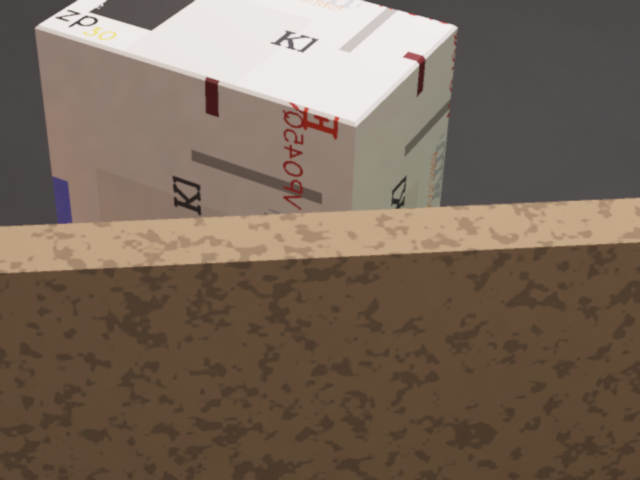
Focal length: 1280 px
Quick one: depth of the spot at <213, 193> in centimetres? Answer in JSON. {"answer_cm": 33.5}
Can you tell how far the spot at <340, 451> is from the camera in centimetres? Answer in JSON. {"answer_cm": 21.1}
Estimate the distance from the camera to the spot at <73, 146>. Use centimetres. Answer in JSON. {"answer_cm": 35.2}
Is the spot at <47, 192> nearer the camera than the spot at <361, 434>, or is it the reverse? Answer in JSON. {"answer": "spot at <361, 434>"}
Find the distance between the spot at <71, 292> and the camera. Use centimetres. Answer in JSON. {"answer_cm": 18.5}
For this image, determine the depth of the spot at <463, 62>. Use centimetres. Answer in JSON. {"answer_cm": 69.1}
